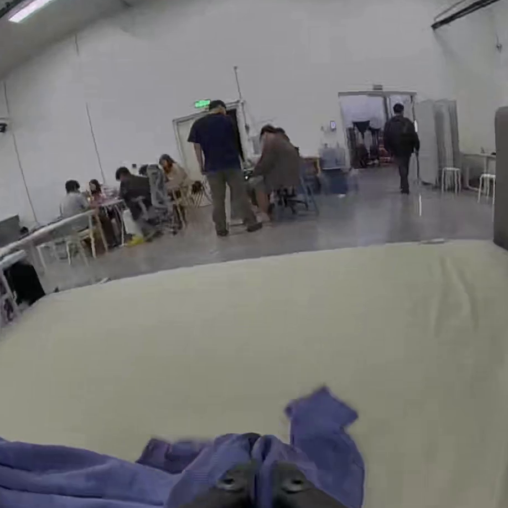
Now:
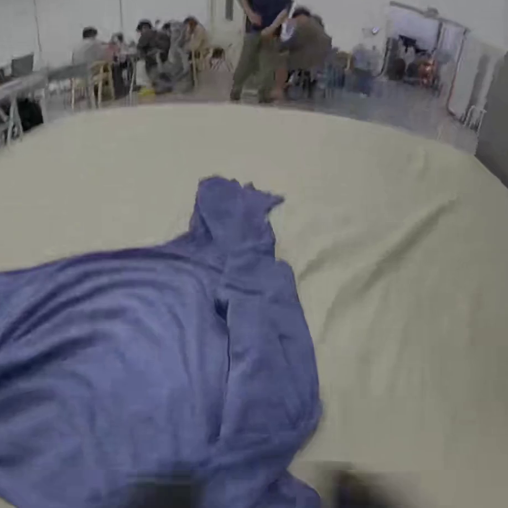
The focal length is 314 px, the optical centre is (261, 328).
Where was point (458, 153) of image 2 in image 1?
[480, 248]
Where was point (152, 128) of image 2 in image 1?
[148, 316]
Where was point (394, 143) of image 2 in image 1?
[421, 268]
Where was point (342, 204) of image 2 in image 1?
[420, 419]
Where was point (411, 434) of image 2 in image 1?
out of view
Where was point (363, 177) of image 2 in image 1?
[422, 351]
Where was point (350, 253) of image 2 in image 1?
out of view
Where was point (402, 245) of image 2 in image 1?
out of view
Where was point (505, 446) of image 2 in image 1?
out of view
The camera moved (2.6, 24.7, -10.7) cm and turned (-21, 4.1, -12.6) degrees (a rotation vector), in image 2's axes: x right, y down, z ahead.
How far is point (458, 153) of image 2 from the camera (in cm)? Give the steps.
In image 1: (480, 248)
Lens distortion: too large to triangulate
Depth ≈ 93.3 cm
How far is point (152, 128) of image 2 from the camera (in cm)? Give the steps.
In image 1: (148, 316)
Lens distortion: too large to triangulate
Depth ≈ 84.4 cm
